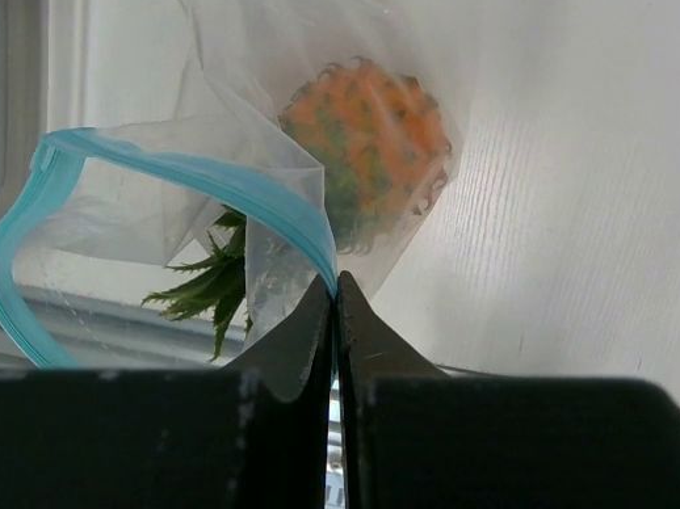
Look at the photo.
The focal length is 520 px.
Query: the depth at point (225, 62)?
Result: 36.3 cm.
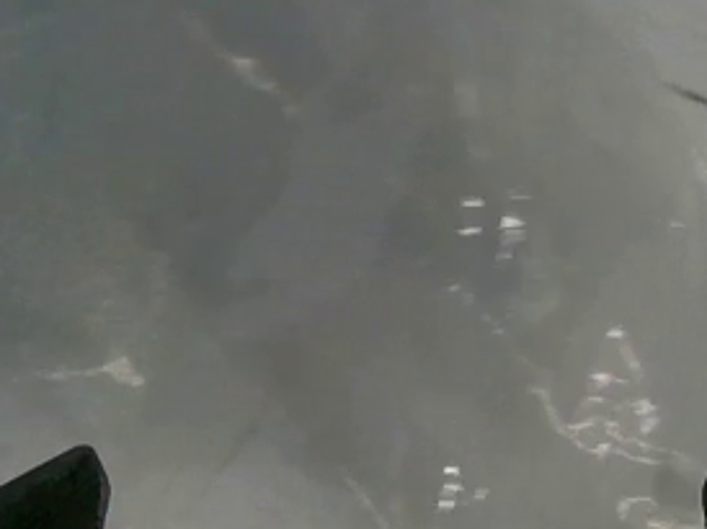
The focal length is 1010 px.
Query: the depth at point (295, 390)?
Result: 19.9 cm.
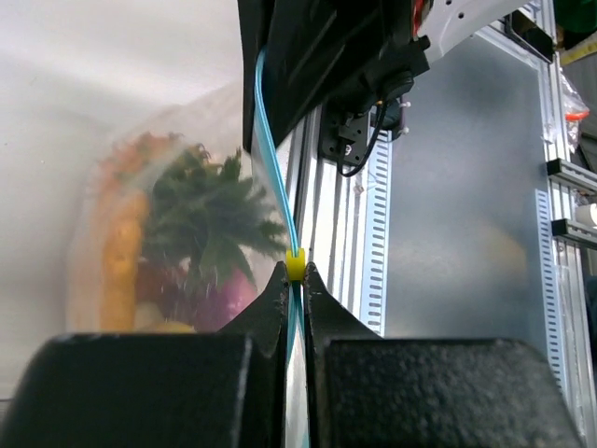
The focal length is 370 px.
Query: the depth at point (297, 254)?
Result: 14.3 cm.
